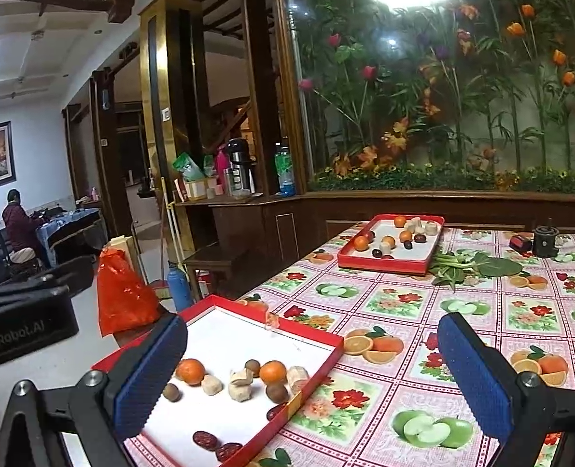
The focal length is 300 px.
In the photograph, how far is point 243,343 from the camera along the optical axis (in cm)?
42.2

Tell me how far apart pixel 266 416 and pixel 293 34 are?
72.09 inches

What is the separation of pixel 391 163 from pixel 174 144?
1579 mm

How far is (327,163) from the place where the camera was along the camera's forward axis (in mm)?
1673

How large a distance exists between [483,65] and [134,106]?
5.559 m

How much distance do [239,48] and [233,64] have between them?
39.5 centimetres

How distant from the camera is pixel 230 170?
2.015m

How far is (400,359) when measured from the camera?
34.6 cm

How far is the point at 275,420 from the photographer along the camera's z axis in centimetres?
25.3

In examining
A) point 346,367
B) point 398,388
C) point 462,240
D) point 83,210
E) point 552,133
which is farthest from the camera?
point 83,210

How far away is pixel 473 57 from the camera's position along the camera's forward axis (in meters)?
1.032

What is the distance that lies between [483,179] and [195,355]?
1.431m

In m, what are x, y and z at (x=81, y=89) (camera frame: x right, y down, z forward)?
(-3.053, -2.053, 3.181)

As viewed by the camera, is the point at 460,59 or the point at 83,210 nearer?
the point at 460,59

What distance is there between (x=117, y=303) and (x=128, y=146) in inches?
192.32

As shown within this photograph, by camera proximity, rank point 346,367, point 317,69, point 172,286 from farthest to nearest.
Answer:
point 172,286
point 317,69
point 346,367

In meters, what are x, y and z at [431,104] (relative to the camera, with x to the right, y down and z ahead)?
(0.695, -0.638, 1.238)

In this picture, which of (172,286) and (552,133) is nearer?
(552,133)

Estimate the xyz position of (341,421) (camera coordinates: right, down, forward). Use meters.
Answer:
(0.053, 0.202, 0.268)

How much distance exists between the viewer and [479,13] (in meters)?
0.909

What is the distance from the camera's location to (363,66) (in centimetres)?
134.8

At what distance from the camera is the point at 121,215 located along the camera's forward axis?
343.1 cm

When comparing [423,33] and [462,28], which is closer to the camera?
[462,28]
